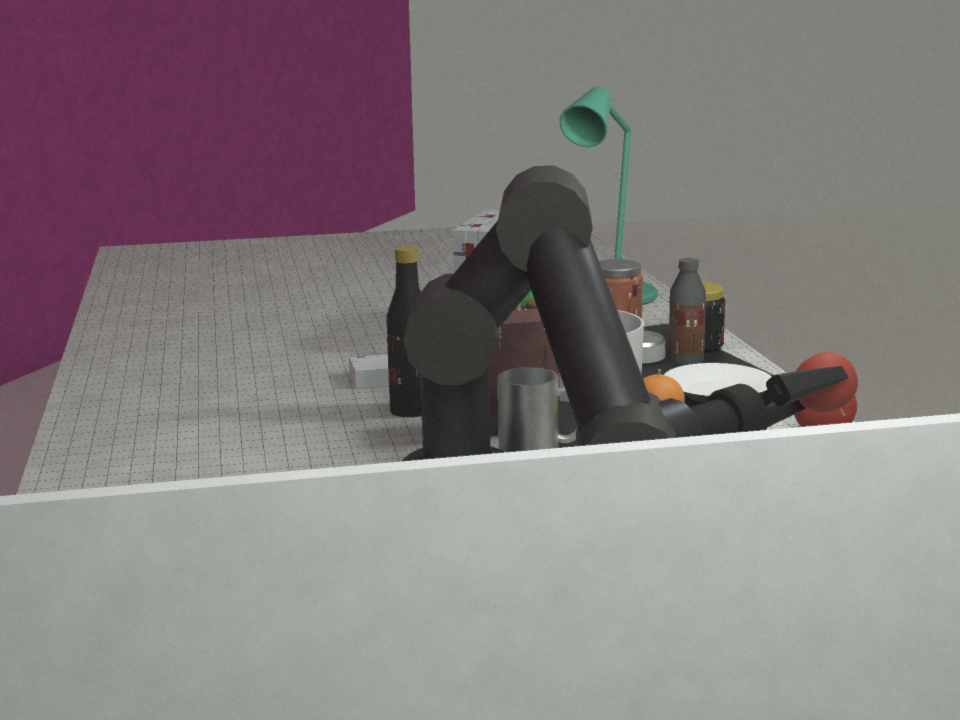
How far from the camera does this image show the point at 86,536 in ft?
3.63

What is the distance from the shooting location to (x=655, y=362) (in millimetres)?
2087

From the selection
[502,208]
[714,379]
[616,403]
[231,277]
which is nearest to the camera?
[616,403]

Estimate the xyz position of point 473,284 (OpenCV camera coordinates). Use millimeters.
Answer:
(-7, -84, 1515)

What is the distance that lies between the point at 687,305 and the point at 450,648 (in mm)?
984

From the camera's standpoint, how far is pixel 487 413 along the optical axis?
5.201 ft

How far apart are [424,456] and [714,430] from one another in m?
0.36

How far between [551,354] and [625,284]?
17.20 inches

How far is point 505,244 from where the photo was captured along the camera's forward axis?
1.48 metres

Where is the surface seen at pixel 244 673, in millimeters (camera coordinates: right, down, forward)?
(-202, 269, 1169)

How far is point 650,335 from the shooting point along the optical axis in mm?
2117

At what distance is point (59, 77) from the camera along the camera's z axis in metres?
4.43

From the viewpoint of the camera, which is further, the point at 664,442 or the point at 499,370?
the point at 499,370

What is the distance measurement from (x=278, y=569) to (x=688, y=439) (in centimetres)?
37.4

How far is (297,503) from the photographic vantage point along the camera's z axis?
1135 mm

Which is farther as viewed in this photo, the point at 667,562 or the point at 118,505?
the point at 667,562

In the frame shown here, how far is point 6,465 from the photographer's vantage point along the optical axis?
3637 millimetres

